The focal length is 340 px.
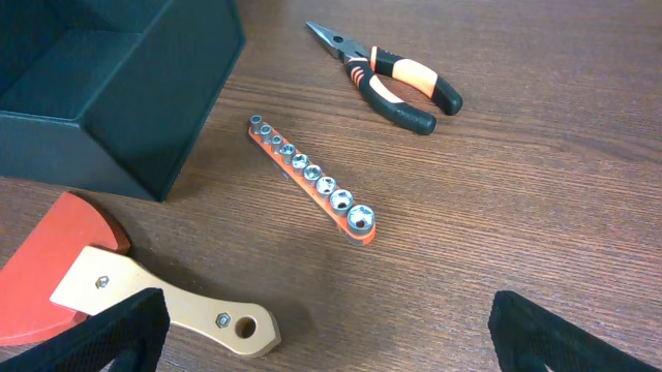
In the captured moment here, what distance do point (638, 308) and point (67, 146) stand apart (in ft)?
1.058

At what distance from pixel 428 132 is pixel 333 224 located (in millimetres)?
96

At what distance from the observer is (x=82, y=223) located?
213 millimetres

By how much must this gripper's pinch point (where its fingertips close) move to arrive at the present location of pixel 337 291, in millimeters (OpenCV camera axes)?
(6, 26, 97)

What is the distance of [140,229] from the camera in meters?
0.221

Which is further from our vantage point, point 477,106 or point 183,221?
point 477,106

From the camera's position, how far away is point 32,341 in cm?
18.3

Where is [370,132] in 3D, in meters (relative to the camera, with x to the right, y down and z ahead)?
(0.032, -0.039, 0.252)

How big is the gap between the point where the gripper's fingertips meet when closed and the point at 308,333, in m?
0.098

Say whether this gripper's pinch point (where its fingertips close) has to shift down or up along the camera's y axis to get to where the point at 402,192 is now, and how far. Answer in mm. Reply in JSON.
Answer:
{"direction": "up", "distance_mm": 30}

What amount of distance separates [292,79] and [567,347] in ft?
0.876

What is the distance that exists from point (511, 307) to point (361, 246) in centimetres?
12.4

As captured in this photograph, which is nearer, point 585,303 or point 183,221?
point 585,303

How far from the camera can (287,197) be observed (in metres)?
0.227

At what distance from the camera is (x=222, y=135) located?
0.259 m

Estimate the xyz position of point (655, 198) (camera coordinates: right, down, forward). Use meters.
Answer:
(0.207, 0.009, 0.210)

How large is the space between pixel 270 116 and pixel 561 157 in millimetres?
214

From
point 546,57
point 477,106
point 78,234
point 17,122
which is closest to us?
point 17,122

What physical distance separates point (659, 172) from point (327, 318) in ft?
0.777

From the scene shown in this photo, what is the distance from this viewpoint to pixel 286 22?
33.5cm

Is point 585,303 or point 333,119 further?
point 333,119

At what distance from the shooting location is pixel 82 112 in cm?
16.6

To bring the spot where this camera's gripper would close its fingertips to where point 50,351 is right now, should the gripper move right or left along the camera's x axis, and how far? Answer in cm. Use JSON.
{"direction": "left", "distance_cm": 5.0}

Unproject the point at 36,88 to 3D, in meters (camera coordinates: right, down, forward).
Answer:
(-0.264, -0.087, 0.301)

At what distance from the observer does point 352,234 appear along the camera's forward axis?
0.639 ft

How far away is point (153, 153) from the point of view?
0.715ft

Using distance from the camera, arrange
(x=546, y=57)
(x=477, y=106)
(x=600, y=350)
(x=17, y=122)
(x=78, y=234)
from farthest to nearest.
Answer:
(x=546, y=57) → (x=477, y=106) → (x=78, y=234) → (x=17, y=122) → (x=600, y=350)
